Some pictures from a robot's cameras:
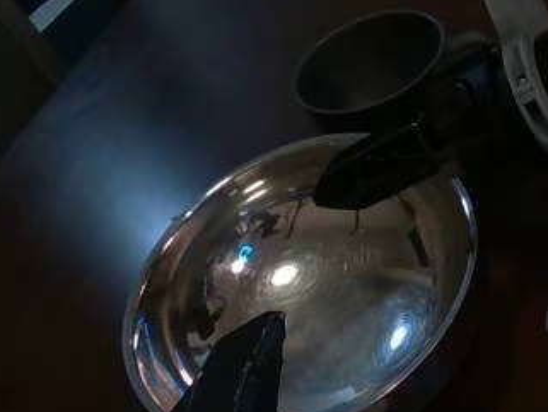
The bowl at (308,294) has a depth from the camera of 38 centimetres.
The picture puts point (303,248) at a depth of 39 centimetres.
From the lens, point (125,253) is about 50 centimetres away.
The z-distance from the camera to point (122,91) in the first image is 67 centimetres.
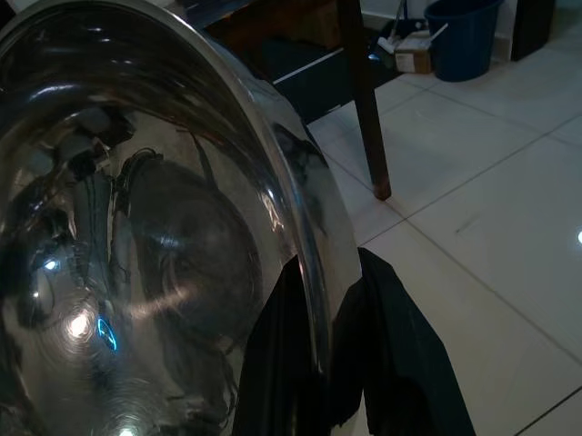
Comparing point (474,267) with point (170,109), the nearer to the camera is point (170,109).
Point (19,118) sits 14 centimetres from the camera.
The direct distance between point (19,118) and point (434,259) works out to 92 centimetres.
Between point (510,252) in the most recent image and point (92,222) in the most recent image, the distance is 94 centimetres.
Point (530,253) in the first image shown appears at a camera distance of 36 centimetres.
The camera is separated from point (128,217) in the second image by 15 centimetres.
